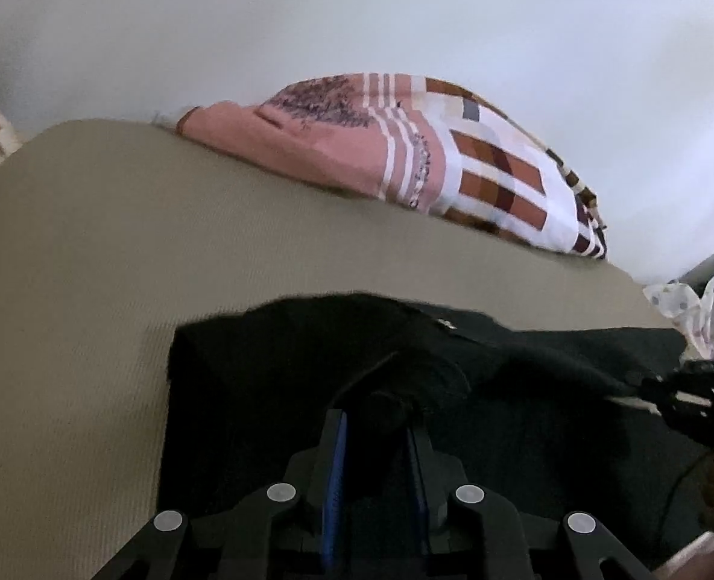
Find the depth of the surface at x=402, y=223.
The distance between the lens and the surface at x=402, y=223 is 43.5 centimetres.
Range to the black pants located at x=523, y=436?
In this image, the depth of the black pants located at x=523, y=436 is roughly 17.4 centimetres.
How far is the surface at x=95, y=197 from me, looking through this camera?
Relative to the camera, the surface at x=95, y=197 sits at a depth of 30.2 centimetres.
